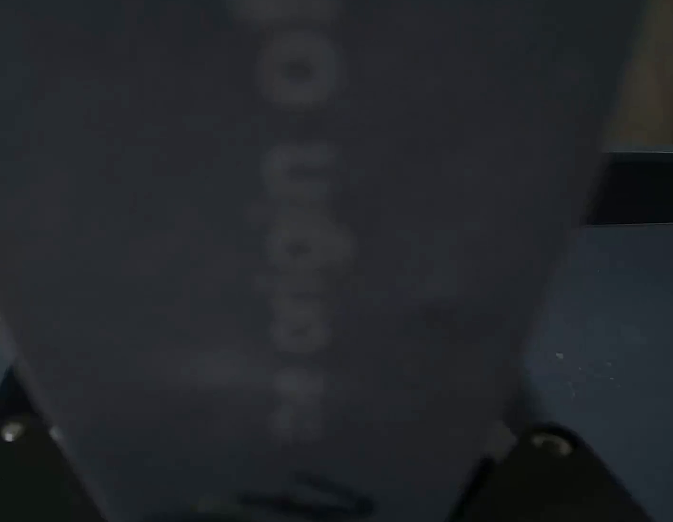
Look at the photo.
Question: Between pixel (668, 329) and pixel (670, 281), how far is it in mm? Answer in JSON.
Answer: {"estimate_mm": 42}

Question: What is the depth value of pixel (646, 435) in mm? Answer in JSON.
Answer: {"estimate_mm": 185}

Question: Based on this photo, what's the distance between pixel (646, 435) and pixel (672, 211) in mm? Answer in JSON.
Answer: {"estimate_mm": 181}

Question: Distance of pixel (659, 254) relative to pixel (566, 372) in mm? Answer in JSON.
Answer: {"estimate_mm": 131}

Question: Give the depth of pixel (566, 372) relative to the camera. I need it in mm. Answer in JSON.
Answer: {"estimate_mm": 210}

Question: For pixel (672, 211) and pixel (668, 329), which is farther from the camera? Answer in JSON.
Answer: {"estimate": "pixel (672, 211)"}

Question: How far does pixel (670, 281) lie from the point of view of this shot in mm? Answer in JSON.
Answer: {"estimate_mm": 261}

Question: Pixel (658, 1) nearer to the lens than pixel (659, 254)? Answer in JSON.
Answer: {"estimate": false}

